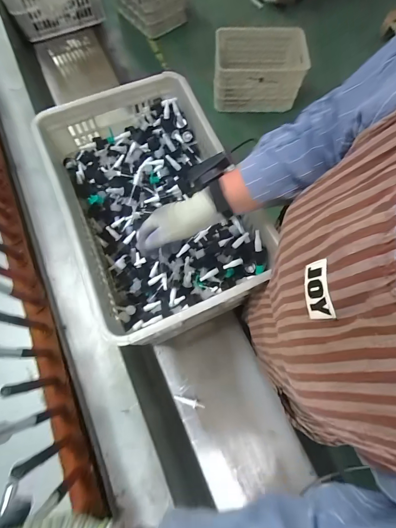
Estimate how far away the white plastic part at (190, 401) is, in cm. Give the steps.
Endpoints: (174, 395), (204, 408)
Real span ≈ 7.9 cm
Span in the image = √((204 - 174)² + (408 - 395)²) = 33 px
Focal length ≈ 270 px
Distance from the camera = focal length · real span / span in the image = 270 · 7.9 / 33 = 64.6 cm
